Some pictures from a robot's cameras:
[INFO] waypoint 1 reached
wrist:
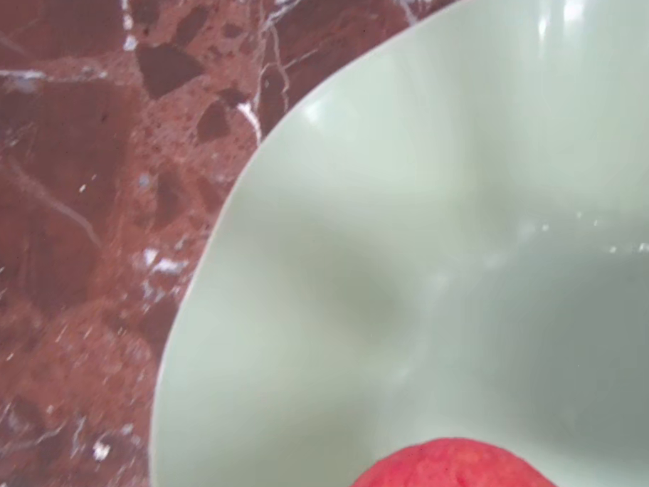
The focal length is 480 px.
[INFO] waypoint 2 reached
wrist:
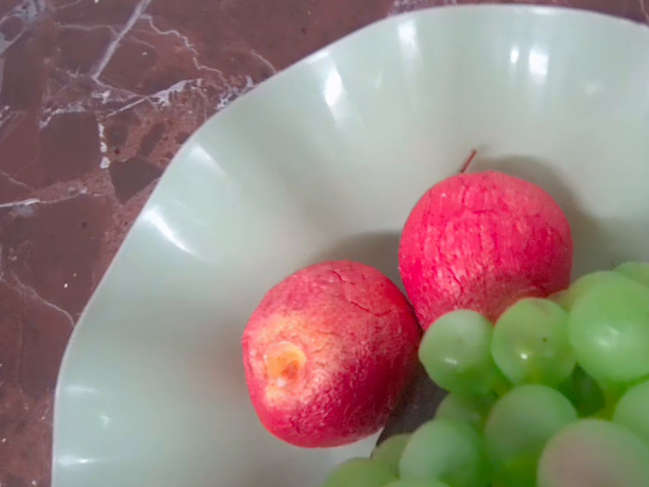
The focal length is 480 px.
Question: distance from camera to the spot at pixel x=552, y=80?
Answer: 13.9 cm

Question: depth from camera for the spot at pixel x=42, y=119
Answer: 32.3 cm

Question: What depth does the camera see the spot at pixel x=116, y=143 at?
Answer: 29.2 cm

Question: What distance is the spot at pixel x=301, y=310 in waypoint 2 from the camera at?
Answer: 14.6 cm

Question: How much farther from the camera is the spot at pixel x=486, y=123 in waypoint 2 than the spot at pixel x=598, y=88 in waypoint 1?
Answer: 2.8 cm

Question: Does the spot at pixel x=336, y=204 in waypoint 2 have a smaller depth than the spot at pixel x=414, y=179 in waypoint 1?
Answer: no

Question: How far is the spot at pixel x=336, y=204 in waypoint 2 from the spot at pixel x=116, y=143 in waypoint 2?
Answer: 15.9 cm

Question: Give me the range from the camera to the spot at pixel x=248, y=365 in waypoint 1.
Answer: 14.6 cm

